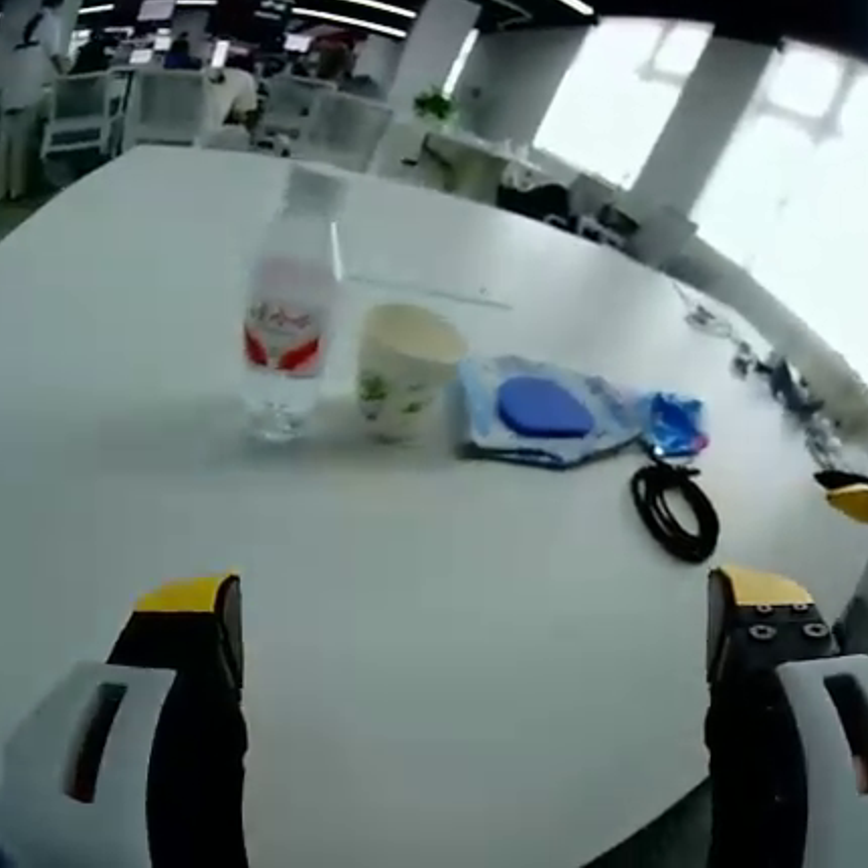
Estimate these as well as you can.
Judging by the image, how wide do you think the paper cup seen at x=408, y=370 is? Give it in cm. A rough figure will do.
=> 6 centimeters
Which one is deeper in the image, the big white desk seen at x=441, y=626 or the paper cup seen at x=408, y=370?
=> the paper cup
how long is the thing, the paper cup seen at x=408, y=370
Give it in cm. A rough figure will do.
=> 10 centimeters
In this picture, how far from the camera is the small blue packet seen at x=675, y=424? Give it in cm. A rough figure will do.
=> 49 centimeters
